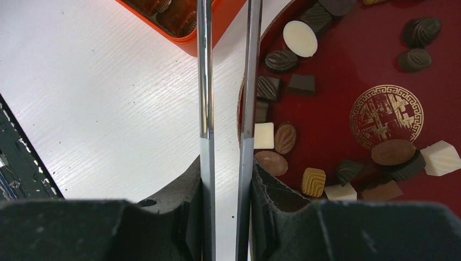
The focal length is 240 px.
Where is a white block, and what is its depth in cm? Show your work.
Position in the image: (441, 155)
Edges: (435, 144), (446, 173)
Apparent span = sqrt((446 - 435)**2 + (173 - 144)**2) = 31 px
True span ~ 2.9 cm
Depth = focal length * true span / apparent span = 240 * 2.9 / 31 = 22.5 cm
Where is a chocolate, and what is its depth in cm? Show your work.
Position in the image: (421, 28)
Edges: (422, 17), (422, 47)
Apparent span = 47 - 17 = 30 px
True span ~ 2.7 cm
Depth = focal length * true span / apparent span = 240 * 2.7 / 30 = 21.6 cm
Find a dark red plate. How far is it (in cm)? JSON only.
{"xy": [375, 103], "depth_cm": 24.0}
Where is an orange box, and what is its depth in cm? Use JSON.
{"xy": [223, 20], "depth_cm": 23.9}
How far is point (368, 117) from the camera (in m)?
0.242
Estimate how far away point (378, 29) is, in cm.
23.4
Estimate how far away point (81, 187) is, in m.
0.311
